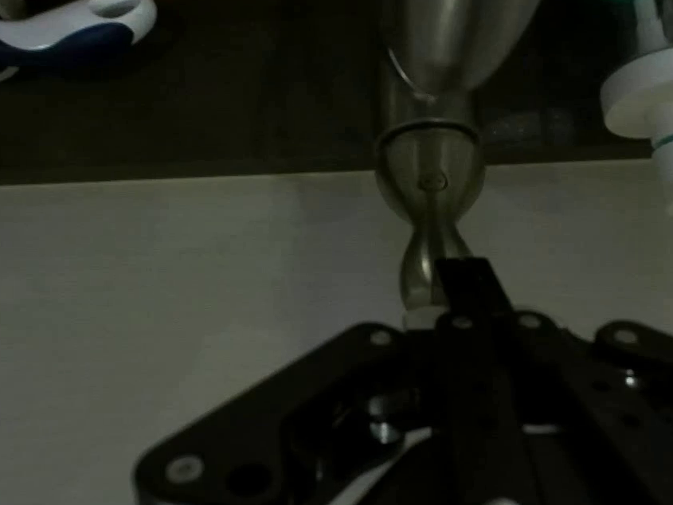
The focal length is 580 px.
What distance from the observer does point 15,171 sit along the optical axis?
0.39 metres

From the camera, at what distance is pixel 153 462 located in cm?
8.9

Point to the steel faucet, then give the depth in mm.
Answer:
(432, 162), 240 mm

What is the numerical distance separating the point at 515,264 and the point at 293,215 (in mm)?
142

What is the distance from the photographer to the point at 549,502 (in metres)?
0.08

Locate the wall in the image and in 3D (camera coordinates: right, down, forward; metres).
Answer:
[88, 313], at (-0.155, 0.038, 0.373)

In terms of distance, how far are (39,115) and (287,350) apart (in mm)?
224

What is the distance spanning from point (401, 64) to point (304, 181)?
22.4 cm

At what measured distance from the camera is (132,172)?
38.4 cm

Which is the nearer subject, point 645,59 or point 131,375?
point 645,59

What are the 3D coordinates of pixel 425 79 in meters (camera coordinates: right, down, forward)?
(0.023, -0.045, 0.150)

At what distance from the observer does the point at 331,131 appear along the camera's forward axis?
37.3 centimetres

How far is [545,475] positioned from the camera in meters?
0.09

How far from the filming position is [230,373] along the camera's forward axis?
35.9cm

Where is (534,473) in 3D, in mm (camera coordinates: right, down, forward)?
(26, 29, 76)

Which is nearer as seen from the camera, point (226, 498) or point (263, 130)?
point (226, 498)

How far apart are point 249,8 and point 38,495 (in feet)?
1.06

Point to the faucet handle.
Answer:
(420, 270)

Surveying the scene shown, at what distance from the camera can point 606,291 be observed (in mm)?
346

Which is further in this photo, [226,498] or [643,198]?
[643,198]
